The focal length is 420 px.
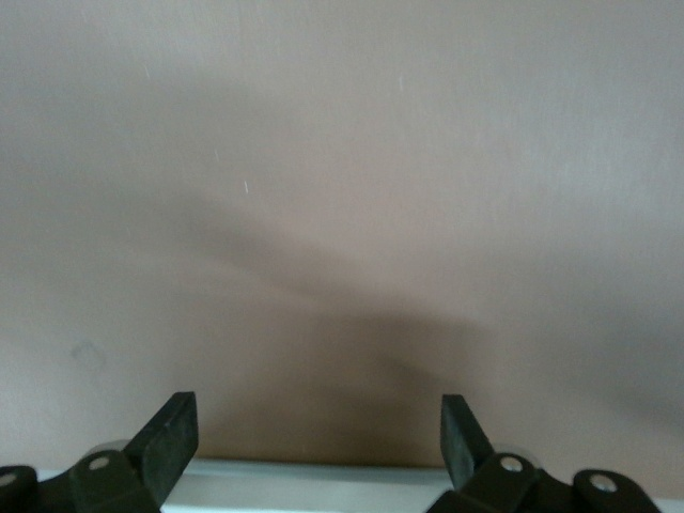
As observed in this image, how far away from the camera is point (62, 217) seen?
0.873 feet

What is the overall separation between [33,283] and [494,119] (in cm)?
31.8

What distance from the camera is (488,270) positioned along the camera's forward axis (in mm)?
266

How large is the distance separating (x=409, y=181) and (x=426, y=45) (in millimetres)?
75

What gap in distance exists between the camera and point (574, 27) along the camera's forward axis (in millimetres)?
221

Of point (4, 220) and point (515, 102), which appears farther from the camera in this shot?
point (4, 220)

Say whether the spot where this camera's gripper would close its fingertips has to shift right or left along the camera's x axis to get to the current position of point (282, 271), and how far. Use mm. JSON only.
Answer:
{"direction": "left", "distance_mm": 31}

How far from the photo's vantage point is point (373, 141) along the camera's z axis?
0.244m

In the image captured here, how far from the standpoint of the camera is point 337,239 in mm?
264

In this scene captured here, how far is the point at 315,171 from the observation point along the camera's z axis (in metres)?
0.251

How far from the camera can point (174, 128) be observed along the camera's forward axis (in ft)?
0.807

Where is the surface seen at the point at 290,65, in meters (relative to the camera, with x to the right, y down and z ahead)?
(-0.031, -0.110, 0.233)

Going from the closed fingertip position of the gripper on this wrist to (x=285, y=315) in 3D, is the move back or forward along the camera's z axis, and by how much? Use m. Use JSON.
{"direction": "forward", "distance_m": 0.118}

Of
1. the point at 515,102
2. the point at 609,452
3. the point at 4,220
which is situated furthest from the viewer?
the point at 609,452

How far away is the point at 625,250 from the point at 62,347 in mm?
389

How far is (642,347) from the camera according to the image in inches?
10.99

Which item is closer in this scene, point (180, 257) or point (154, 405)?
point (180, 257)

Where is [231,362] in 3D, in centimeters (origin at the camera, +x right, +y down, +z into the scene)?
(-8.2, 7.3, 29.6)

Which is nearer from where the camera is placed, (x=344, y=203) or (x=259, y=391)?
(x=344, y=203)

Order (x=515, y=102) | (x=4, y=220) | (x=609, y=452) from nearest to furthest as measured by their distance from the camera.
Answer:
(x=515, y=102)
(x=4, y=220)
(x=609, y=452)

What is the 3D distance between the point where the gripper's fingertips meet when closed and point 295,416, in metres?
0.156

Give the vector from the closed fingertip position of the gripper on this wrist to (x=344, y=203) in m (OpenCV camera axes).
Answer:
(0.010, -0.098, 0.092)

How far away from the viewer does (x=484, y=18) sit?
0.222m

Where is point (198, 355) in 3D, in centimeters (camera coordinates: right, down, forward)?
(-10.5, 6.7, 29.5)

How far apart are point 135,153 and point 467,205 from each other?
0.206 metres

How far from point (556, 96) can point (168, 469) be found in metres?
0.257

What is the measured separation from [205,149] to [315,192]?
7.1 cm
